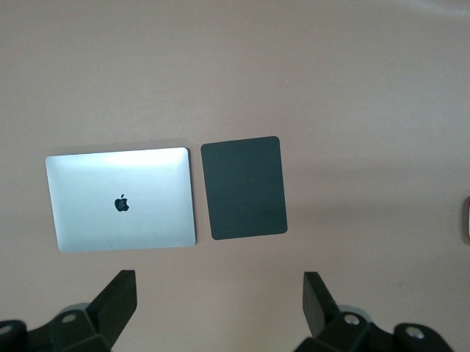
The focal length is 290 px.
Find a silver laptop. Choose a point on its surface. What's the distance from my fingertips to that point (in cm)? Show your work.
Where the fingertips would meet: at (219, 286), depth ≈ 16.4 cm
Silver laptop: at (118, 199), depth ≈ 60.5 cm
Ahead = object depth − fingertip depth = 60.5 − 16.4 = 44.1 cm
Right of the fingertips ≈ -24.3 cm
Down from the fingertips ≈ -1.8 cm
Distance = √(ahead² + right² + down²) = √(44.1² + (-24.3)² + (-1.8)²) = 50.4 cm
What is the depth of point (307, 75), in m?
0.573
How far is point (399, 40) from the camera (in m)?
0.562
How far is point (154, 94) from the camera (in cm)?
58.3
